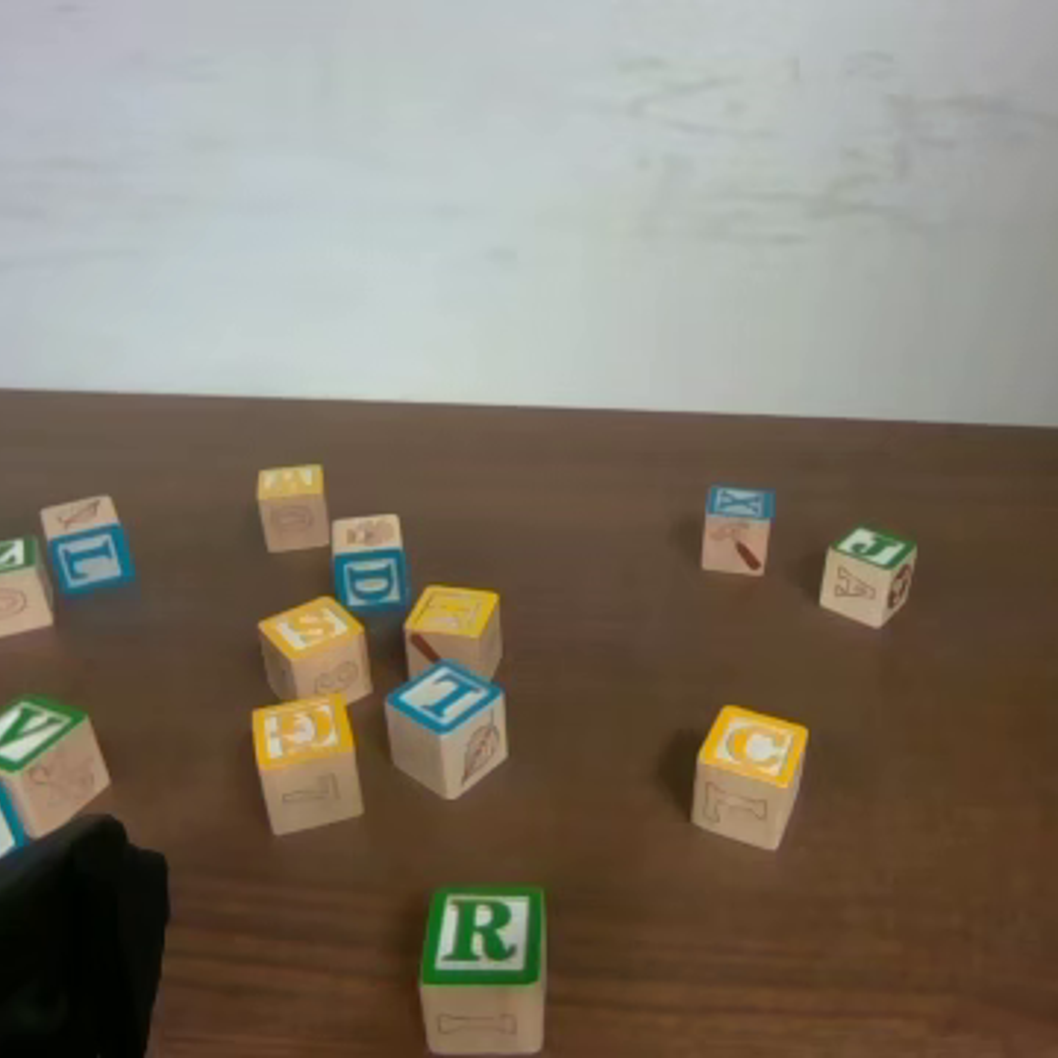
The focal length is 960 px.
the cube near (x=750, y=759) depth from viewpoint: 0.305 metres
the cube near (x=750, y=759) measured width: 0.033 metres
